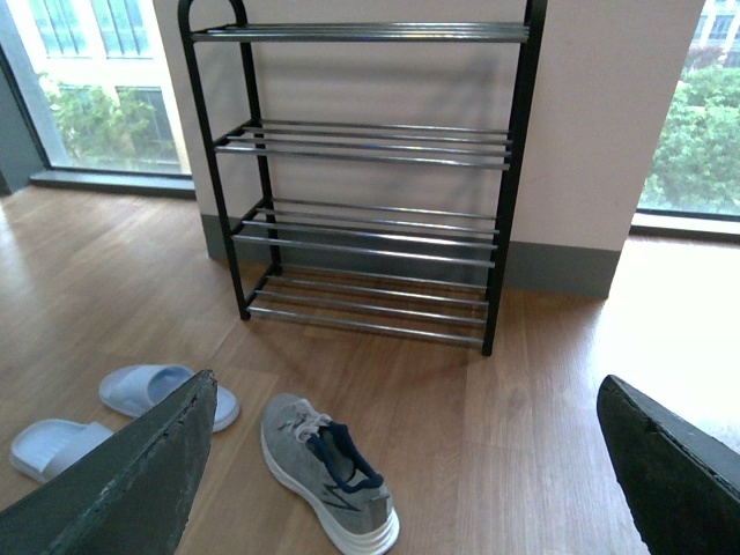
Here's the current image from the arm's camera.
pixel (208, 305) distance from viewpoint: 101.5 centimeters
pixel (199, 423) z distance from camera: 8.9 centimeters
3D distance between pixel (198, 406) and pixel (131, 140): 190.1 centimeters
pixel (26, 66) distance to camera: 160.1 centimeters
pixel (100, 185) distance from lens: 158.7 centimeters
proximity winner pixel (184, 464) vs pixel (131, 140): Pixel (184, 464)
